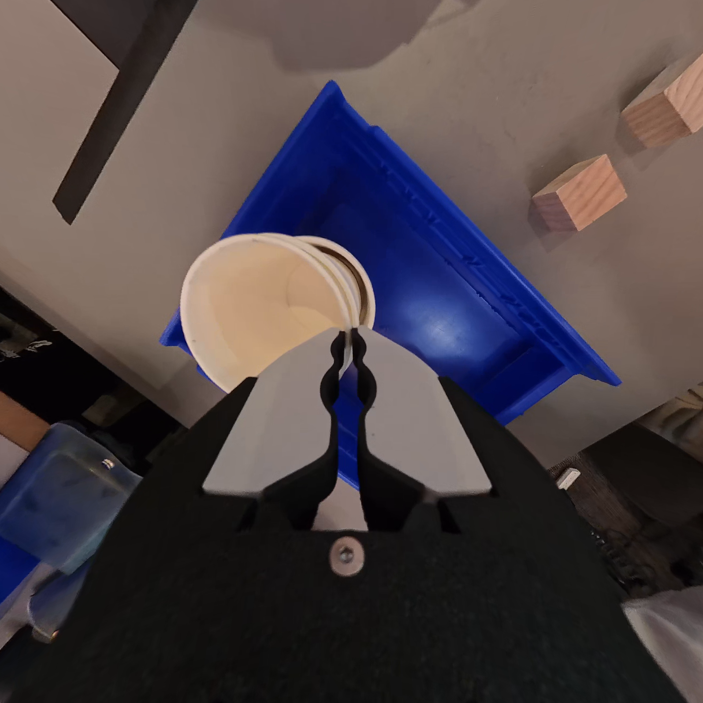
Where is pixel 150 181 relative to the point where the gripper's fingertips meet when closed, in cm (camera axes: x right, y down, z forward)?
(-19.2, -15.4, 14.0)

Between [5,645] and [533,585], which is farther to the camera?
[5,645]

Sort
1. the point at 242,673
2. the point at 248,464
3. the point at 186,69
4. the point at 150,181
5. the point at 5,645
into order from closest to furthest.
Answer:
1. the point at 242,673
2. the point at 248,464
3. the point at 186,69
4. the point at 150,181
5. the point at 5,645

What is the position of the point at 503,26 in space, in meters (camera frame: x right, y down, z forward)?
(0.117, -0.249, 0.226)

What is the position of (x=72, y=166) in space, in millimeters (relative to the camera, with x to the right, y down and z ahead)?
(-268, -177, 283)

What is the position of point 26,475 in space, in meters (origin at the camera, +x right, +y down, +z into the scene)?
(-0.304, 0.116, 0.276)

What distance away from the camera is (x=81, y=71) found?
25.6 centimetres

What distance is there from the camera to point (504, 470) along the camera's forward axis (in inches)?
2.63

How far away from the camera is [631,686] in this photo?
38mm

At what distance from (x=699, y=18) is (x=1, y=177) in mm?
609

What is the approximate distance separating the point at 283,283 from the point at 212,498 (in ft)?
0.416

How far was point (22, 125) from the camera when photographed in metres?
0.273

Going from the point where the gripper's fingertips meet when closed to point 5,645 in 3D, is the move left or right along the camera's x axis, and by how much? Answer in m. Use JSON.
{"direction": "left", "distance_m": 0.442}

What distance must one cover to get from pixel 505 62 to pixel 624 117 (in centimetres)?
10.8

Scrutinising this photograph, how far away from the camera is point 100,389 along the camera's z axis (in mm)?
695

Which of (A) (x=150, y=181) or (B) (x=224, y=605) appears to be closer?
(B) (x=224, y=605)

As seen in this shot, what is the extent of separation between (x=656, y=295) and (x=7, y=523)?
687mm

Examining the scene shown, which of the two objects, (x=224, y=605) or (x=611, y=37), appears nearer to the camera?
(x=224, y=605)

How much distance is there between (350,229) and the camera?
0.936 ft

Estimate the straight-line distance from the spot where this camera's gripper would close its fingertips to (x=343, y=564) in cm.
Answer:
10.3

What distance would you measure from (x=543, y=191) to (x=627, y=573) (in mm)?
1933

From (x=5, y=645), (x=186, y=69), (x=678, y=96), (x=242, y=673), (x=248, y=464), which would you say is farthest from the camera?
(x=5, y=645)

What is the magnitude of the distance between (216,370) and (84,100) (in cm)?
30.6

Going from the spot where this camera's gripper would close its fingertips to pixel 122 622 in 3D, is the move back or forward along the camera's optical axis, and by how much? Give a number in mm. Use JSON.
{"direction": "back", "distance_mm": 101}

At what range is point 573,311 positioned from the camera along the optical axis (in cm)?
29.8

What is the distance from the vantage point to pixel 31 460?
10.66 inches

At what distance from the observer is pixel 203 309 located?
0.151 m
